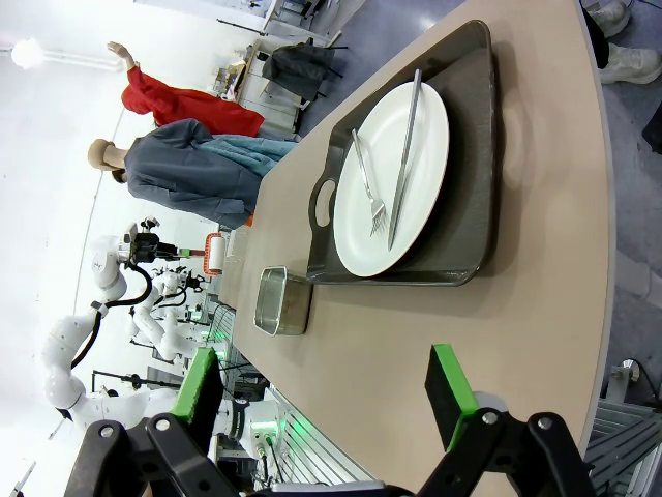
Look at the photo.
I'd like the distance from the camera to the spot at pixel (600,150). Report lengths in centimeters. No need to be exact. 22 cm.
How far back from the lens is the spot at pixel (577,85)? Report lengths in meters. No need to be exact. Roughly 0.24 m.
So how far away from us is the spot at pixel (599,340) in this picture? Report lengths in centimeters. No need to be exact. It's roughly 20 cm from the lens.
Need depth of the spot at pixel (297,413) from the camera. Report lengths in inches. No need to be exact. The depth is 38 in.
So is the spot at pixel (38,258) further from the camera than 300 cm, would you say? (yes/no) yes
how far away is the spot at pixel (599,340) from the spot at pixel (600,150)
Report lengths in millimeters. My estimate is 136 mm.
